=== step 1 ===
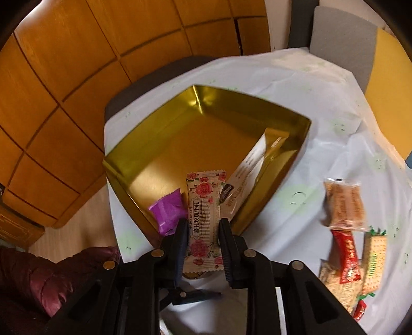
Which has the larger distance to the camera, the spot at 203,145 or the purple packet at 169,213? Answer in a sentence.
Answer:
The spot at 203,145 is further.
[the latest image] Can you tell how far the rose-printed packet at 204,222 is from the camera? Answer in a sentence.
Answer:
I'd say 110 mm.
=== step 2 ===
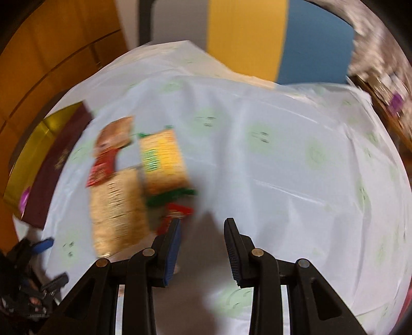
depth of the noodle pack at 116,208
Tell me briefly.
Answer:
155 mm or so.
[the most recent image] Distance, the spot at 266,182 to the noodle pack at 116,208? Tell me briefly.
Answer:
approx 181 mm
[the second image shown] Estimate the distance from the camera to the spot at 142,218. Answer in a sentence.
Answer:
I'd say 152 mm.
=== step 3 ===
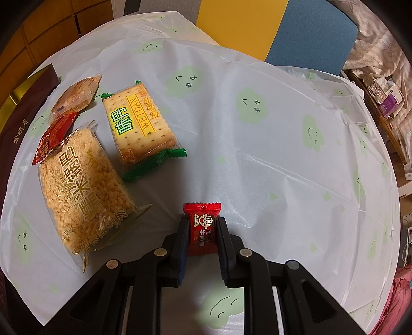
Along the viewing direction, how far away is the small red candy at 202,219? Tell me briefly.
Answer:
Close to 113 mm.
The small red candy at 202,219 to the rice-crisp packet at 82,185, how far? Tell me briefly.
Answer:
Straight line: 97 mm.
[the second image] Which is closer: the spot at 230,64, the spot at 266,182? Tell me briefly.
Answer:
Closer: the spot at 266,182
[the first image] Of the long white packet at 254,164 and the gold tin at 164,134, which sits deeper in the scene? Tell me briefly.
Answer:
the gold tin
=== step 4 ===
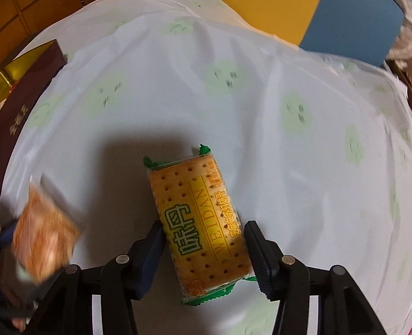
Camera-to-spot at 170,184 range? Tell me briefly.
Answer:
Estimated at 106 mm.
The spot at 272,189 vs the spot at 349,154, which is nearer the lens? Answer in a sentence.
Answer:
The spot at 272,189 is in front.
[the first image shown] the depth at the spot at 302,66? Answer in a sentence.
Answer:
The spot at 302,66 sits about 416 mm away.
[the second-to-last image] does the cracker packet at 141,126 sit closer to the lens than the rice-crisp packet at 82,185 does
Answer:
Nope.
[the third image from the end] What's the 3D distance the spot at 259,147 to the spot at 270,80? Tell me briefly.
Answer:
Looks like 663 mm.
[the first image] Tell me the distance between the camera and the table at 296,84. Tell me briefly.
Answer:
Around 339 mm.
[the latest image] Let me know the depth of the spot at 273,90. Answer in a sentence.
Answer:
Its depth is about 168 mm.
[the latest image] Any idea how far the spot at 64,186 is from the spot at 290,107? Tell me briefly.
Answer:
Close to 218 mm.
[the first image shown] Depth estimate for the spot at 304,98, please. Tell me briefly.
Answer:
Around 301 mm.
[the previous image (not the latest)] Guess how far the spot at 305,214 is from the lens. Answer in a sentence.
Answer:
It's 132 mm away.
